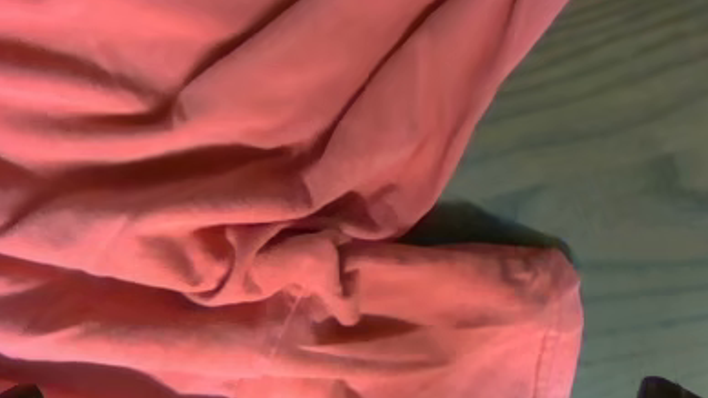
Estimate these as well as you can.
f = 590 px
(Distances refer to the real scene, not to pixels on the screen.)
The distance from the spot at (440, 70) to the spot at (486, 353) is 12.7 cm.
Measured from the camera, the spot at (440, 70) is 22.3 cm away.
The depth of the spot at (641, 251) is 25.9 cm.
